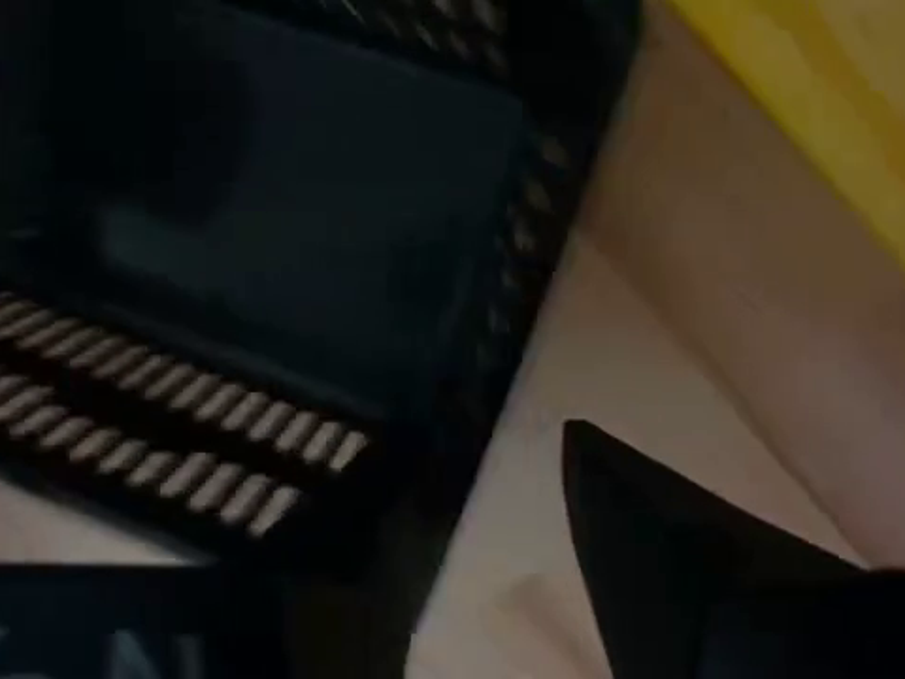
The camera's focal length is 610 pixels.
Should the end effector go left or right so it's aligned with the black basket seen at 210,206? Left.
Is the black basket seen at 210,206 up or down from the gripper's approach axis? Up.
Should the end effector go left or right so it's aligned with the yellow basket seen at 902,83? Right.
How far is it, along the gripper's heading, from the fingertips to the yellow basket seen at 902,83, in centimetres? 1.8 centimetres.
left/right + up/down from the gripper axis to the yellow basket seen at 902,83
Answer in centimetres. Right by 6.8 centimetres / up by 6.2 centimetres.
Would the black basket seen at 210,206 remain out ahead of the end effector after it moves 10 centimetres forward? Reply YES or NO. NO.
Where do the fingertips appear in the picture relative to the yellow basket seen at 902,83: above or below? Below.
